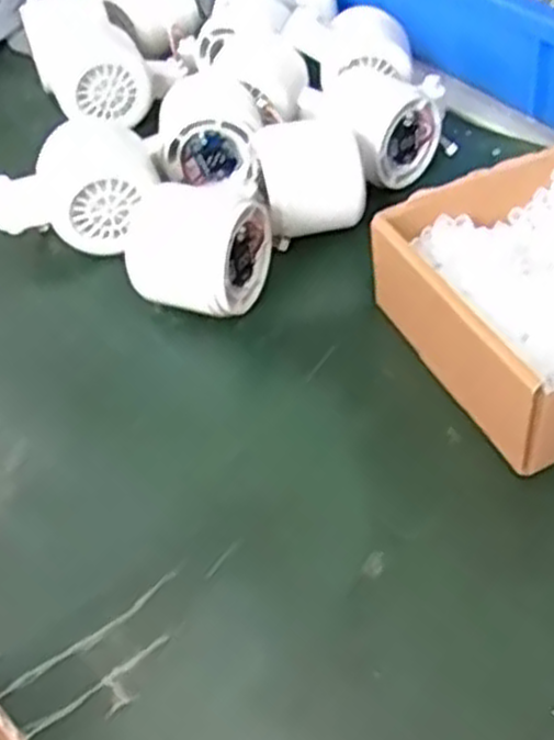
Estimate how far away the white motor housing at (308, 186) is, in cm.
45.9
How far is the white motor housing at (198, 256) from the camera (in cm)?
41.7
